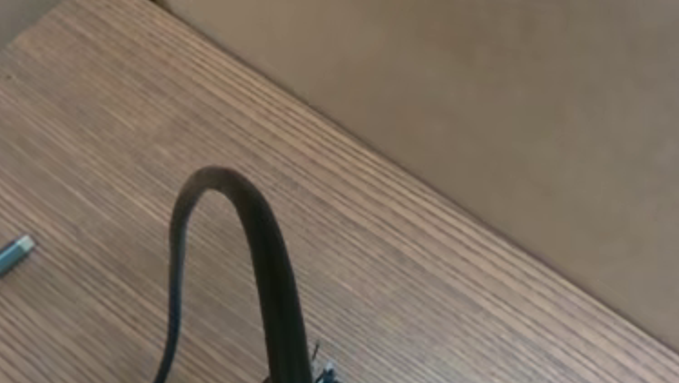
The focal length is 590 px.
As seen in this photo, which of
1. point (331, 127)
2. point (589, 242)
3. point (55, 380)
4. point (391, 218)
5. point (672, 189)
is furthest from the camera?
point (331, 127)

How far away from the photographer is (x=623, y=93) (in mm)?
248

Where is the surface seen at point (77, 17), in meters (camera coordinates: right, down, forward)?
(-0.180, -0.120, 0.396)

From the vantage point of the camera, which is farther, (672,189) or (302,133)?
(302,133)

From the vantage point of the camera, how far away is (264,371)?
30.9 centimetres

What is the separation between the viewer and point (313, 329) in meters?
0.32

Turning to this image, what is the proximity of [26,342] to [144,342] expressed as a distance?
0.06 m

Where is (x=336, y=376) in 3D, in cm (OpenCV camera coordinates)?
(-0.2, 9.8, 31.2)

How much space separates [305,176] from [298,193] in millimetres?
12

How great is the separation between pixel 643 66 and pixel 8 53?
367 mm

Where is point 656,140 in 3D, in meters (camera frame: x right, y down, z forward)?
(0.133, -0.021, 0.254)

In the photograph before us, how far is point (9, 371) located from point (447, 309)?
0.24 meters

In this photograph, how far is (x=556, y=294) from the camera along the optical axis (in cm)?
35.0

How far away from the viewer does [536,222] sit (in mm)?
339

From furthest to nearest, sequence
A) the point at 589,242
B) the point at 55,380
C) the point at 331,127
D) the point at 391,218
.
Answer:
the point at 331,127 → the point at 391,218 → the point at 589,242 → the point at 55,380

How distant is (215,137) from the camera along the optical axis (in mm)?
368

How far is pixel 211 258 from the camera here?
0.33 m

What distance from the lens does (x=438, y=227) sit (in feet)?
1.18

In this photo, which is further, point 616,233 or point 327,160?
point 327,160

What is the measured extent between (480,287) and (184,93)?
8.68 inches

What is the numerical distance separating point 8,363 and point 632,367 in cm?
33.8

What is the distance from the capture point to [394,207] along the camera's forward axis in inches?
14.25

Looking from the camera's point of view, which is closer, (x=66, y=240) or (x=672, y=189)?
(x=672, y=189)
